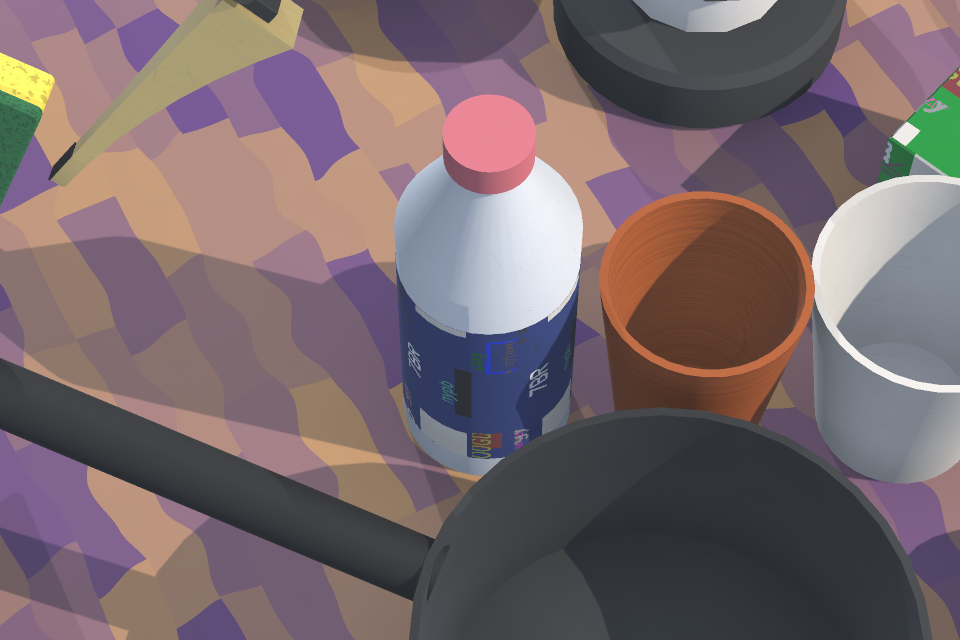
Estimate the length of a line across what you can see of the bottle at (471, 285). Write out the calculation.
True size ≈ 6.2 cm
Endpoints: (397, 285), (578, 285)
Apparent size = 578 − 397 = 181 px
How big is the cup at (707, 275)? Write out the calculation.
True size ≈ 7.8 cm
Endpoints: (694, 409), (716, 192)
Apparent size = √((716 − 694)² + (409 − 192)²) = 218 px
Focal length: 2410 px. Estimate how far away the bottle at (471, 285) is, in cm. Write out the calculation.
Distance from the camera = focal length × true size ÷ apparent size = 2410 × 6.2 ÷ 181 = 82.6 cm
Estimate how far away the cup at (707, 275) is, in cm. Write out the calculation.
Distance from the camera = focal length × true size ÷ apparent size = 2410 × 7.8 ÷ 218 = 86.2 cm
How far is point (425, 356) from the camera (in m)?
0.851
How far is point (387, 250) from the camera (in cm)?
96.4
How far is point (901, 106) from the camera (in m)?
0.999
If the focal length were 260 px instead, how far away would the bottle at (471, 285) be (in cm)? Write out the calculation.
Distance from the camera = focal length × true size ÷ apparent size = 260 × 6.2 ÷ 181 = 8.9 cm
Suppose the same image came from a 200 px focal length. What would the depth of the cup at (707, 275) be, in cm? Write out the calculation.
Distance from the camera = focal length × true size ÷ apparent size = 200 × 7.8 ÷ 218 = 7.2 cm
